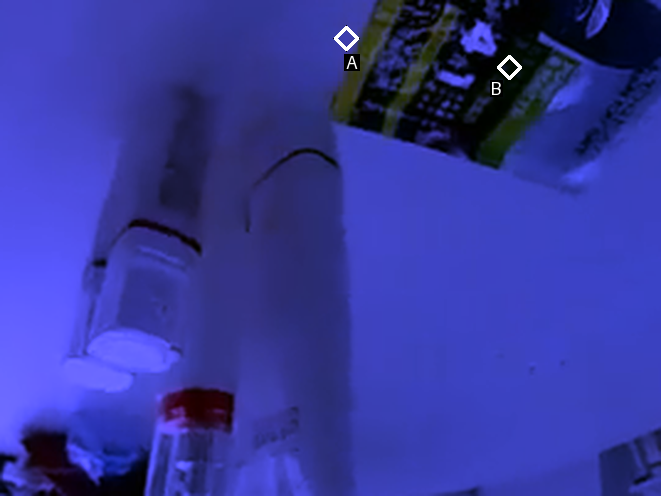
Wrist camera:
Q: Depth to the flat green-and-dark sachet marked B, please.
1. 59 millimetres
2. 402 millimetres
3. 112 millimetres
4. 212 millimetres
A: 4
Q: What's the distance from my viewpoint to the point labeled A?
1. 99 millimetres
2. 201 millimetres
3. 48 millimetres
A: 2
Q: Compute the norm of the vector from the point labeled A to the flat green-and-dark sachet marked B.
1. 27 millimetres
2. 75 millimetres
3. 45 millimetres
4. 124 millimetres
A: 2
